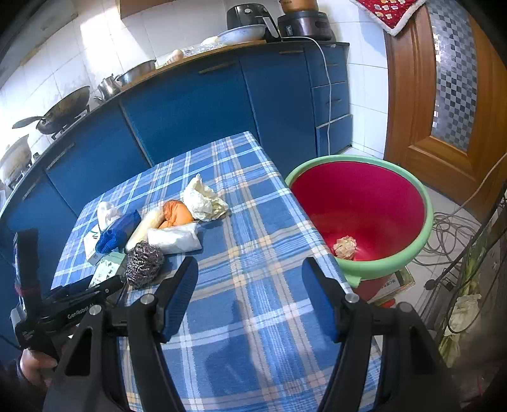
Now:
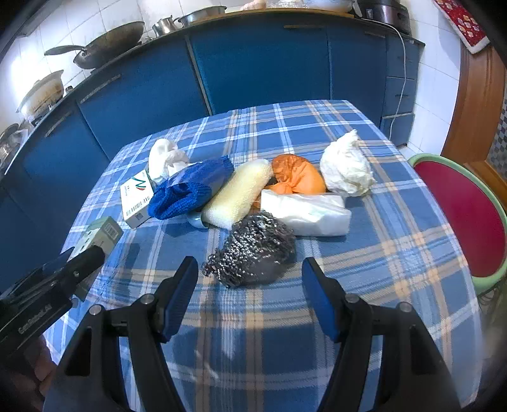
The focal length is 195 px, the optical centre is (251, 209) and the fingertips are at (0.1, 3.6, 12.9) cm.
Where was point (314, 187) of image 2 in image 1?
[183, 220]
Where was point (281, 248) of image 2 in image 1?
[149, 261]
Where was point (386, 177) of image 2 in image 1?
[249, 197]
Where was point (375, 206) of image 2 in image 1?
[231, 223]
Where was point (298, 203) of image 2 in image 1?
[165, 233]
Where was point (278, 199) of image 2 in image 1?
[154, 232]
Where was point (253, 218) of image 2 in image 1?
[135, 246]
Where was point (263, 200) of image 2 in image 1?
[148, 235]
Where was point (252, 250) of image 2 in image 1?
[135, 264]
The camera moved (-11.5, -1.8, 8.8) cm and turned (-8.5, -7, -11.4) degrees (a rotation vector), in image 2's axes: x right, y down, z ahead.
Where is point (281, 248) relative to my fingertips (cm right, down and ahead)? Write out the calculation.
In image 1: (149, 261)
Lens distortion: too large to triangulate
Depth by eye ≈ 12.1 cm
Right of the camera = (x - centre x) * depth / focal length = (281 - 251) * 12.1 / 195 = 1.9 cm
Down from the camera = (y - centre y) * depth / focal length = (248 - 209) * 12.1 / 195 = 2.4 cm
Offset = (right, down, depth) - fingertips = (1.9, 2.4, 12.1) - (0.1, 3.6, 12.9) = (1.8, -1.2, -0.8) cm
Would closing now pinch that exact spot? maybe
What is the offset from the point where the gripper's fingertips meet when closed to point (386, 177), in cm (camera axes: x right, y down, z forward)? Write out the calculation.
In image 1: (249, 197)
Lens distortion: too large to triangulate
Depth by eye ≈ 18.0 cm
Right of the camera ≈ 15.4 cm
Down from the camera ≈ -3.6 cm
Offset = (right, down, depth) - fingertips = (15.4, -3.6, 18.0) - (0.1, 3.6, 12.9) = (15.3, -7.2, 5.1) cm
Would closing now pinch that exact spot? no
